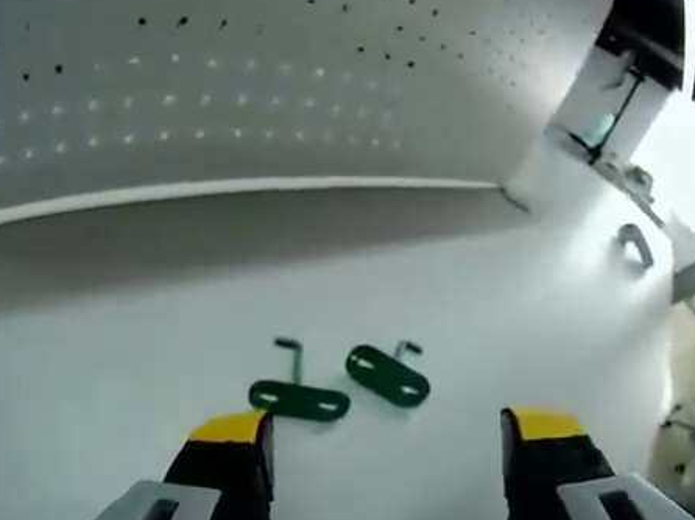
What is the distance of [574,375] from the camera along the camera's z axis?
0.208 m

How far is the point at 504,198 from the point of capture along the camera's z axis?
0.432 m

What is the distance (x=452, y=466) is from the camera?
138 millimetres

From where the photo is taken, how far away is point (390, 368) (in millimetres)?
153

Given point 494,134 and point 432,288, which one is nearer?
point 432,288

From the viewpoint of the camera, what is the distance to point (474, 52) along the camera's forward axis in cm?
24.9

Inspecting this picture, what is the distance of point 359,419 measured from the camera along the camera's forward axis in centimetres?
14.7

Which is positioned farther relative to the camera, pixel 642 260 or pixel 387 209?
pixel 642 260

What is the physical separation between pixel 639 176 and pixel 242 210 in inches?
156.60

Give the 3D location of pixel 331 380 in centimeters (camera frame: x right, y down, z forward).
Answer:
(-0.9, 6.0, 15.9)

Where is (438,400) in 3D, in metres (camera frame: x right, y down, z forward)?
(0.049, 0.078, 0.166)

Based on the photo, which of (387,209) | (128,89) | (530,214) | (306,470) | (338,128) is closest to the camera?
(306,470)

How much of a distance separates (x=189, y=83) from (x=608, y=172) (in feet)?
11.444

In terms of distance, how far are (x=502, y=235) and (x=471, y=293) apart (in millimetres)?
133

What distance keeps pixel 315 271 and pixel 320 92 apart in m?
0.130

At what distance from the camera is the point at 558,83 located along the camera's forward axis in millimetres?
335

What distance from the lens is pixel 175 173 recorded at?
0.210 m

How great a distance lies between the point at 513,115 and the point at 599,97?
15.832 ft

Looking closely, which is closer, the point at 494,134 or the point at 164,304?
the point at 164,304

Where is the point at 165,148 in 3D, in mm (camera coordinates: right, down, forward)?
(-126, -74, 193)

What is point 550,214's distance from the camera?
469 mm

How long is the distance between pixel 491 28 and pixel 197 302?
0.327 meters

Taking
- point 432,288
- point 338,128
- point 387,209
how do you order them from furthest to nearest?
point 387,209 > point 338,128 > point 432,288
